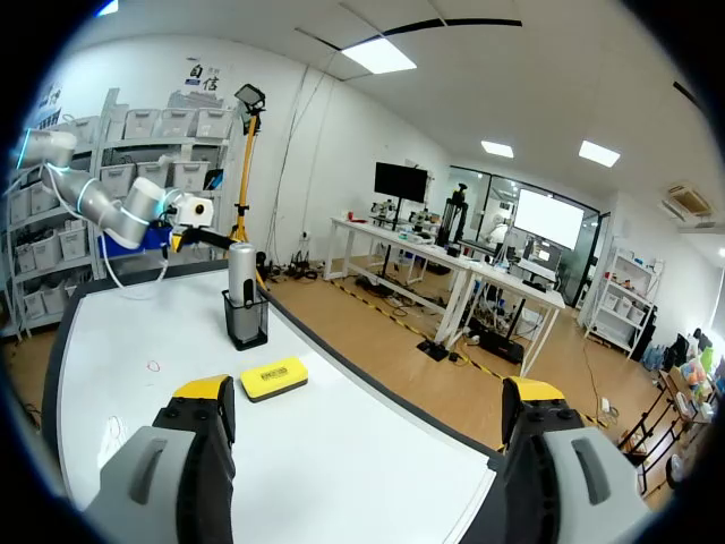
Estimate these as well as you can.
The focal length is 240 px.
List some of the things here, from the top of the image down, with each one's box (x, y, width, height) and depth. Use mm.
- gray storage bin: [173, 161, 37, 31], 1232 mm
- black monitor: [374, 162, 54, 41], 2374 mm
- white projection screen: [514, 189, 69, 60], 1458 mm
- black monitor: [523, 238, 39, 34], 1665 mm
- gray cylindrical bottle: [228, 243, 29, 63], 365 mm
- white desk: [444, 261, 121, 115], 1292 mm
- black mesh holder: [222, 290, 46, 61], 394 mm
- yellow whiteboard eraser: [240, 357, 68, 45], 313 mm

